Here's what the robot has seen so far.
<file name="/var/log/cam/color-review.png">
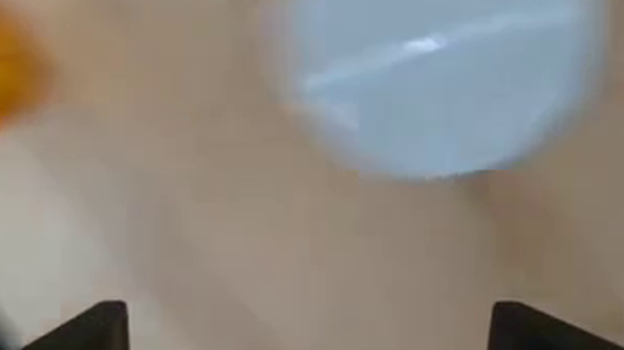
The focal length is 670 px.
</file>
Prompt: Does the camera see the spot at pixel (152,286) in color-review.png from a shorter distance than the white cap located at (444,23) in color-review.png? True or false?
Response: false

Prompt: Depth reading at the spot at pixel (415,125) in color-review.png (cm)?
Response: 11.0 cm

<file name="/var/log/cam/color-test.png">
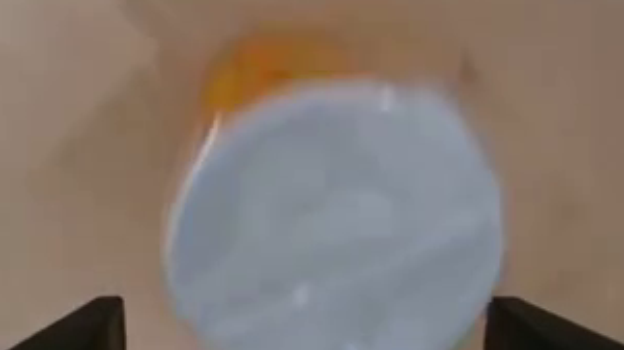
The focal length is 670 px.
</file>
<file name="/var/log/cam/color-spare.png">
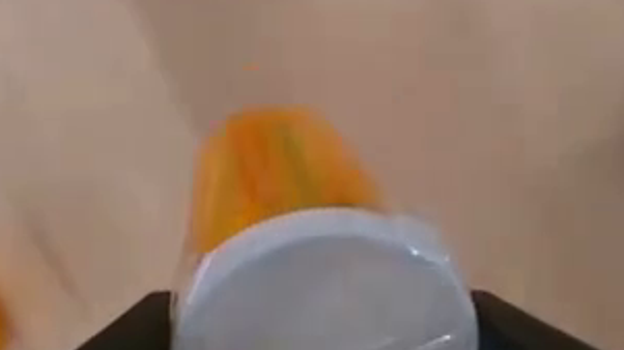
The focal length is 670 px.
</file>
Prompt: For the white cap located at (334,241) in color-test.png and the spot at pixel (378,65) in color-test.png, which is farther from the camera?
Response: the spot at pixel (378,65) in color-test.png

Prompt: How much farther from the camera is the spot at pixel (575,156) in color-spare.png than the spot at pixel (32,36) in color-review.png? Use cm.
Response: 3.9 cm

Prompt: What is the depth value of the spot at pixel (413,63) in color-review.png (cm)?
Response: 10.6 cm

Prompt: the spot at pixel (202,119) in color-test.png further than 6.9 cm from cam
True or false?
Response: true

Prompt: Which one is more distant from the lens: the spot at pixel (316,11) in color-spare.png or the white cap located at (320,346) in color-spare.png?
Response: the spot at pixel (316,11) in color-spare.png

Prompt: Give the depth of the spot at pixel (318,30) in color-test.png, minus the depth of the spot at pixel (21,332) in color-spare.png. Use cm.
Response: -9.4 cm

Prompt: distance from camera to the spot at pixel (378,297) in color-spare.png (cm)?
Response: 9.1 cm

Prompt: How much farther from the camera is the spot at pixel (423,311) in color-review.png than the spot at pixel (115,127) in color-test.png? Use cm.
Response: 5.6 cm

